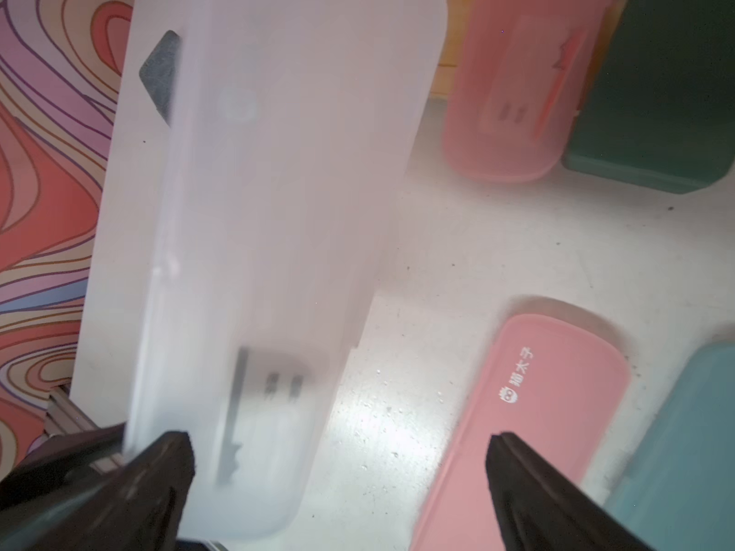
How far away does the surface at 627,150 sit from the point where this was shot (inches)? Maybe 7.0 in.
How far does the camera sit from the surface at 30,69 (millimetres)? The surface at 30,69 sits about 363 mm away.
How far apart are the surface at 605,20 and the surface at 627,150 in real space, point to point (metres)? The distance is about 0.077 m.
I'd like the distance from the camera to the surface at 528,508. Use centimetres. 8.2 cm.
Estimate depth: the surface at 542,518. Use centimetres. I'd estimate 7.6 cm.
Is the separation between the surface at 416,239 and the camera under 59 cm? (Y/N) Y
